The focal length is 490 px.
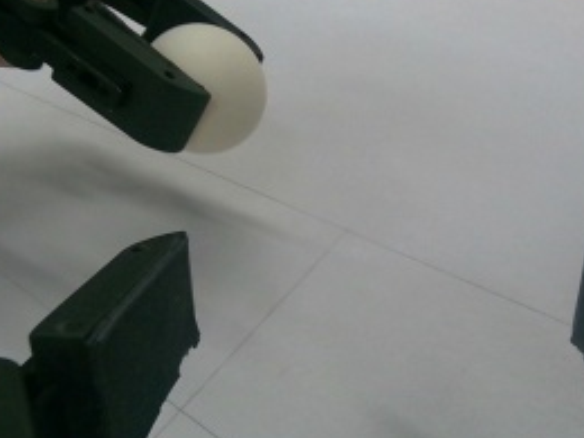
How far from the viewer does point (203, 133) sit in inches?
6.15

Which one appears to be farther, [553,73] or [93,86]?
[553,73]

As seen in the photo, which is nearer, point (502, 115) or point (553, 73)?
point (502, 115)

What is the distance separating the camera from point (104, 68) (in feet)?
0.450

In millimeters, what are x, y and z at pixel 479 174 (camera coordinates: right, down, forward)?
(85, -21, 216)

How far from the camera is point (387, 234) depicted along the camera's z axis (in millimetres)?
196

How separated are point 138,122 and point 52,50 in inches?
1.06

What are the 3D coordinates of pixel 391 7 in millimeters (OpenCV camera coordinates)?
(77, -160, 369)

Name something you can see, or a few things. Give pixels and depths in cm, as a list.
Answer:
- ball [216,73]: 15.2 cm

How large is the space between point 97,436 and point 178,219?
15.5cm

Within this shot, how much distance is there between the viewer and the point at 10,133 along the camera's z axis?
29.1cm

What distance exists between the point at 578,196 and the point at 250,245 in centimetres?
14.0

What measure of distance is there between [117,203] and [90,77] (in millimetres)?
101

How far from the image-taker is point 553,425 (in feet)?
0.431

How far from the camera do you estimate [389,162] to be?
0.755 ft

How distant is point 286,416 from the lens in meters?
0.146

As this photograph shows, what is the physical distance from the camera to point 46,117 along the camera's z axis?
0.987 ft

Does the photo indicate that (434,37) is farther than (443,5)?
No
